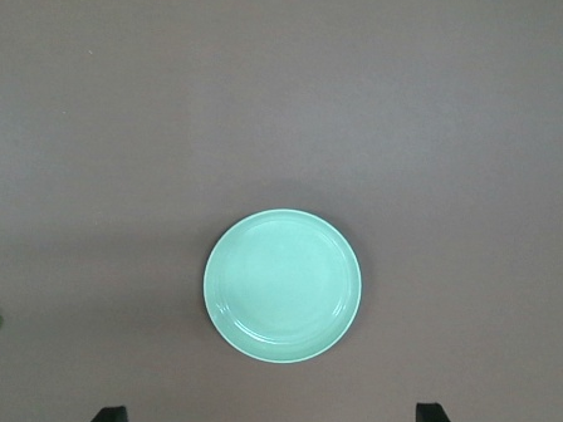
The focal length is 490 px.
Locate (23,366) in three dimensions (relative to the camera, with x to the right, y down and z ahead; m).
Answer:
(-0.339, 0.204, 0.641)

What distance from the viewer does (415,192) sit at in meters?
0.617

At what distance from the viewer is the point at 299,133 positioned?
0.614 metres

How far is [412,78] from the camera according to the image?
607 millimetres

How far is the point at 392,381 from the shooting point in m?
0.636

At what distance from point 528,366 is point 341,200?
0.343 meters

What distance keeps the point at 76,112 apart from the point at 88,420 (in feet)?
1.321

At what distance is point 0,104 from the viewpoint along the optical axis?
2.022ft

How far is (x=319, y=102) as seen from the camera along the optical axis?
611 mm

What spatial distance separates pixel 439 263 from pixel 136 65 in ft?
1.491

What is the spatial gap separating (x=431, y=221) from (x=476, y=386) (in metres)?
0.236

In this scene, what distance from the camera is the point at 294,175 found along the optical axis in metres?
0.618

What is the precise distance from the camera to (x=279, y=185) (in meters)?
0.620

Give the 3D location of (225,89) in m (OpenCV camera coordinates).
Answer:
(-0.068, -0.149, 0.612)

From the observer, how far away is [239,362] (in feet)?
2.093

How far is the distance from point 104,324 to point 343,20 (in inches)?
19.29

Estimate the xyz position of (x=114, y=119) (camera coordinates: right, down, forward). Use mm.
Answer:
(-205, -112, 616)

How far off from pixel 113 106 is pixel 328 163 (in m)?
0.275
